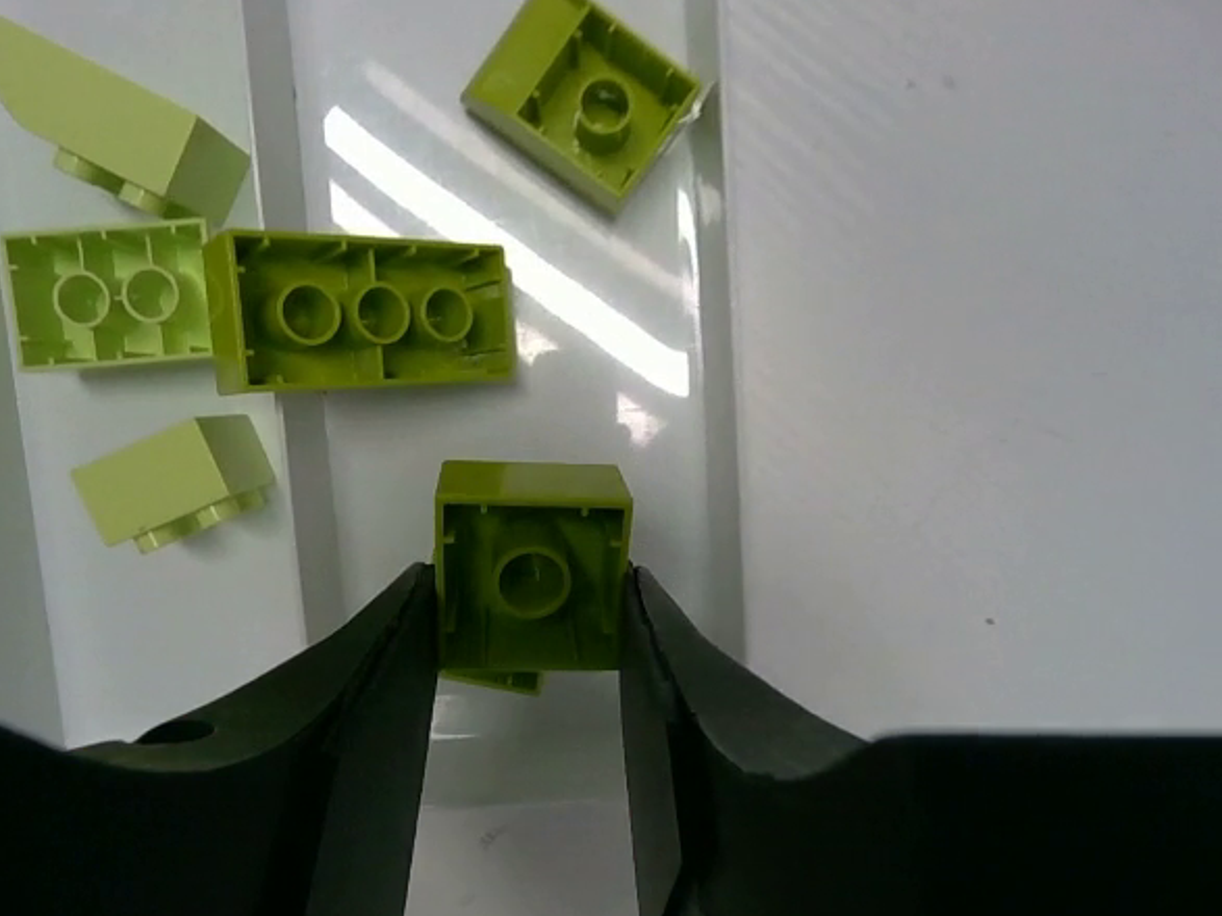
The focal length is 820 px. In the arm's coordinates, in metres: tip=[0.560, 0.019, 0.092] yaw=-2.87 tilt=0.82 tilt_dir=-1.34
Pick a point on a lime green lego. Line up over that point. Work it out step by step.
Lime green lego: pixel (569, 86)
Spot straight below the gripper: (532, 583)
Error right in the image ≈ 0.009 m
Error up in the image ≈ 0.110 m
Image right, in the arm's axes = (cos(yaw), sin(yaw)) = (cos(-2.87), sin(-2.87)) = (-0.963, -0.268)
Image up, in the arm's axes = (-sin(yaw), cos(yaw)) = (0.268, -0.963)
Move = error right × image right + error up × image up = 0.009 × (-0.963, -0.268) + 0.110 × (0.268, -0.963) = (0.021, -0.108) m
New position = tip + move = (0.560, 0.019) + (0.021, -0.108) = (0.581, -0.089) m
Length of the move = √(0.021² + (-0.108)²) = 0.110 m
Lined up to begin with (within 0.02 m)? 0.110 ≥ 0.02, so no
